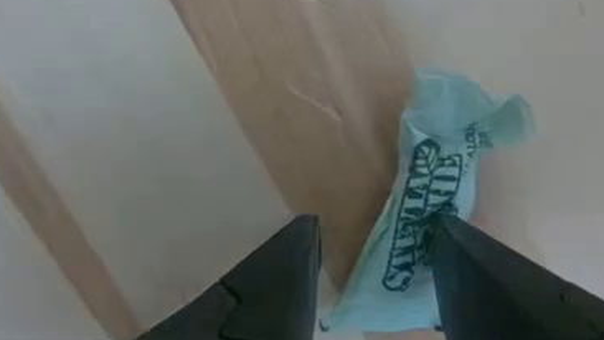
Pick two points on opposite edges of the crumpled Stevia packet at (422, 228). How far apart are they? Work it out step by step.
Actual size ≈ 5.3 cm
Edges: (382, 330), (479, 85)
Apparent size = √((479 - 382)² + (330 - 85)²) = 264 px
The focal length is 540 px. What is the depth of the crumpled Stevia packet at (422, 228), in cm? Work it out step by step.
Distance from the camera = focal length · actual size / apparent size = 540 · 5.3 / 264 = 10.8 cm
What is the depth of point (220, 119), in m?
0.101
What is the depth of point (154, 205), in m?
0.101
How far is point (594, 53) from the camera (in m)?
0.112
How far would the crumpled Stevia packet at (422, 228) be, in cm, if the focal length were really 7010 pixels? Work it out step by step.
Distance from the camera = focal length · actual size / apparent size = 7010 · 5.3 / 264 = 140.7 cm
